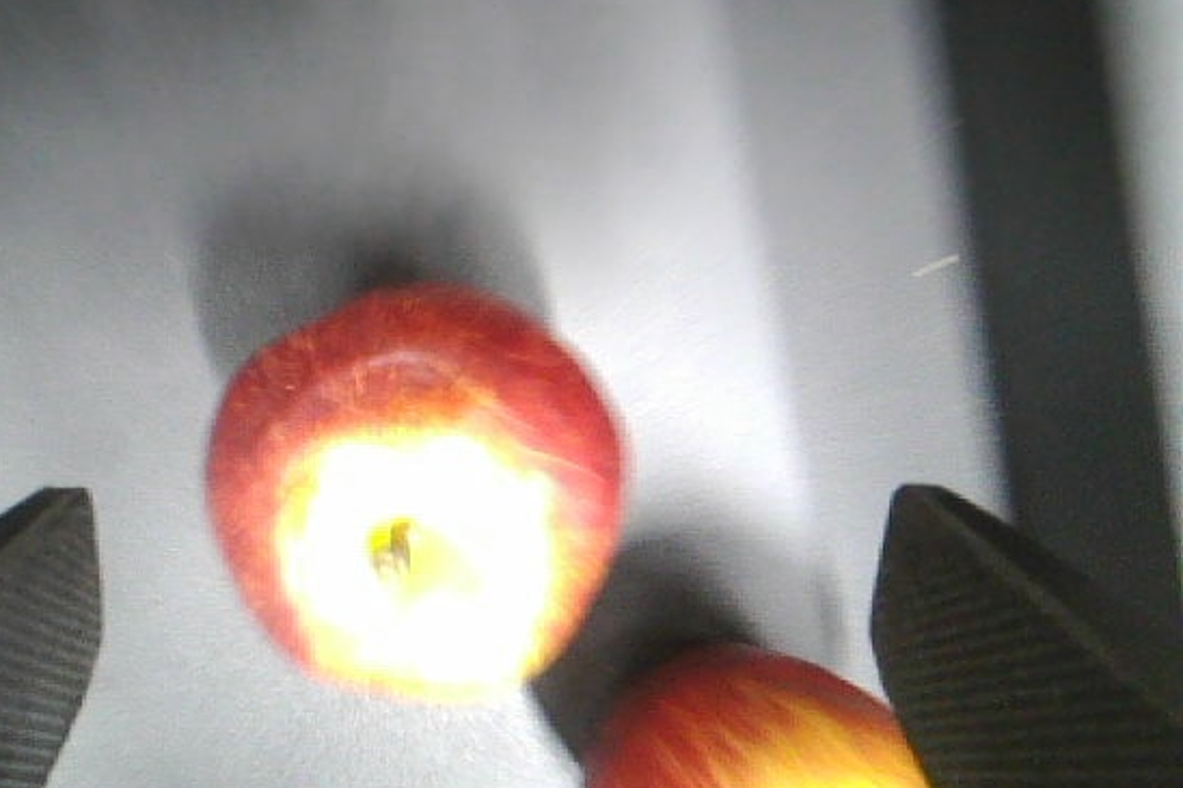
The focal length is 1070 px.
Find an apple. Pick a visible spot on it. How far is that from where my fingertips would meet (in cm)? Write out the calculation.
Where the fingertips would meet: at (492, 565), depth ~ 12.0 cm
Apple: at (417, 452), depth ~ 15.5 cm
Ahead = object depth - fingertip depth = 15.5 - 12.0 = 3.5 cm
Right of the fingertips ~ -1.1 cm
Down from the fingertips ~ -0.8 cm
Distance = sqrt(ahead**2 + right**2 + down**2) = sqrt(3.5**2 + (-1.1)**2 + (-0.8)**2) = 3.8 cm
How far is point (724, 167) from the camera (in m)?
0.227
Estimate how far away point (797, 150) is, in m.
0.227
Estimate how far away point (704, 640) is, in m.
0.247
